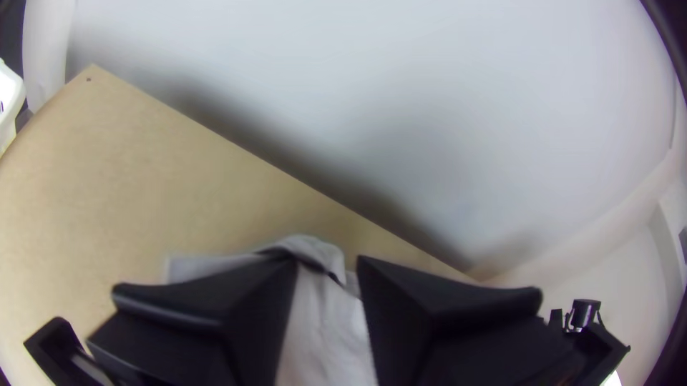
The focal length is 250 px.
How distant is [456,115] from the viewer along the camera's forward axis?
405 mm

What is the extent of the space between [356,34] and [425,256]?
395 mm

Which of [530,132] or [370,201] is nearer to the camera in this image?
[530,132]

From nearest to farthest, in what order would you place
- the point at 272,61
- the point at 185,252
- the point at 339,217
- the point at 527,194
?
the point at 185,252 → the point at 339,217 → the point at 272,61 → the point at 527,194

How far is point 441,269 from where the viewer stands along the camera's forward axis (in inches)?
16.82

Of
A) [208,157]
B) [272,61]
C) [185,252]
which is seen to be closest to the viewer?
[185,252]

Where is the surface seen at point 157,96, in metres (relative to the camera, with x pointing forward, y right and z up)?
(0.432, -0.386, 0.232)

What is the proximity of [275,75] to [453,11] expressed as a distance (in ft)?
1.066

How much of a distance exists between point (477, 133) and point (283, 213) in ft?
1.367

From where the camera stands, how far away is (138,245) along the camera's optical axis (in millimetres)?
155

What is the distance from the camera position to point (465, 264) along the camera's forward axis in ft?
2.904

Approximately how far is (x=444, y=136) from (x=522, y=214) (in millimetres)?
447

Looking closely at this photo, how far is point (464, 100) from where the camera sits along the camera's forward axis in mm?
377

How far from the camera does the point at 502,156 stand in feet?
1.490

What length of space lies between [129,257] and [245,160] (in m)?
0.166

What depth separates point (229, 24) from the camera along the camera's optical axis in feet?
1.050

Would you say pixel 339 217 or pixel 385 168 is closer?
pixel 339 217

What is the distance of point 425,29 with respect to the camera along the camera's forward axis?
297 mm

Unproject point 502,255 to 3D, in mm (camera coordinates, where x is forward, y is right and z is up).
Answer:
(809, 729, -239)

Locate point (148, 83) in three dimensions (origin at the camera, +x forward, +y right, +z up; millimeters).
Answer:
(406, -401, 257)

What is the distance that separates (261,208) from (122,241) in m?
0.145

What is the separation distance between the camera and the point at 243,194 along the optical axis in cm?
24.6

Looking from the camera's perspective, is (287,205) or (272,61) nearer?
(287,205)
